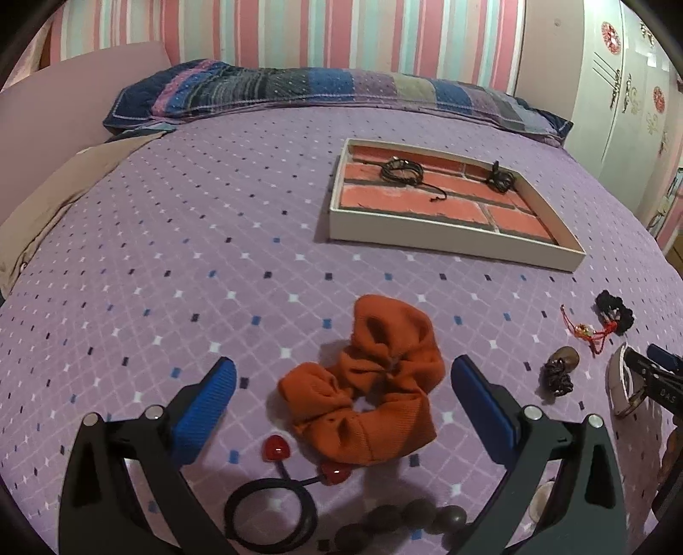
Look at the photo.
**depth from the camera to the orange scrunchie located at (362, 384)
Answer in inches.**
5.3 in.

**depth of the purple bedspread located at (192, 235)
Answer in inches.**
10.4 in.

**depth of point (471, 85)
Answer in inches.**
39.2 in.

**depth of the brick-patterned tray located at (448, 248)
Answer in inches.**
9.9 in.

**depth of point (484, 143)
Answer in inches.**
24.5 in.

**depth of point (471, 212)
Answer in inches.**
12.4 in.

